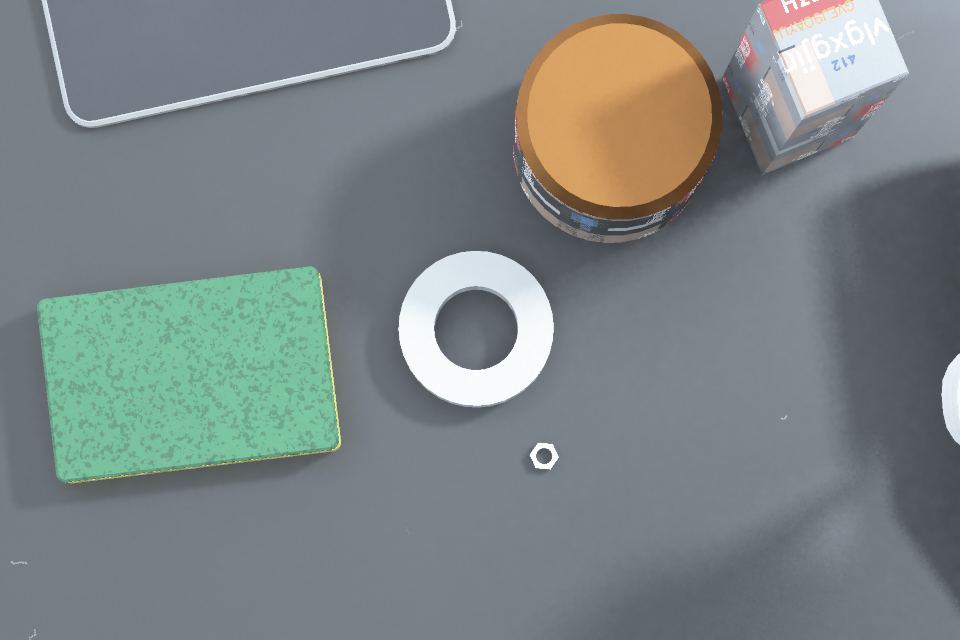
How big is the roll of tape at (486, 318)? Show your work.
Real size ≈ 5.9 cm
Opposite edges: (421, 383), (531, 274)
Size in the image = sqrt((531 - 421)^2 + (383 - 274)^2) = 155 px
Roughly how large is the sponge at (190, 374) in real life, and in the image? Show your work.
Real size ≈ 10.8 cm
Opposite edges: (47, 392), (330, 357)
Size in the image = sqrt((330 - 47)^2 + (392 - 357)^2) = 285 px
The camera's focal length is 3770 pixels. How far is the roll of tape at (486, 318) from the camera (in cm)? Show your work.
Depth = focal length * real size / size in the image = 3770 * 5.9 / 155 = 143.5 cm
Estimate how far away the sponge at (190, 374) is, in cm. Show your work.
Depth = focal length * real size / size in the image = 3770 * 10.8 / 285 = 142.9 cm
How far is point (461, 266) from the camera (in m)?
1.433
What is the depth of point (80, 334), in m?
1.425
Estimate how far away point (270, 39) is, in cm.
144.9
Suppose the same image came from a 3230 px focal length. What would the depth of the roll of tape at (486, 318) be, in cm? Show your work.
Depth = focal length * real size / size in the image = 3230 * 5.9 / 155 = 122.9 cm
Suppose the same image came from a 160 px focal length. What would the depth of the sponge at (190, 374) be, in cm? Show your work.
Depth = focal length * real size / size in the image = 160 * 10.8 / 285 = 6.1 cm
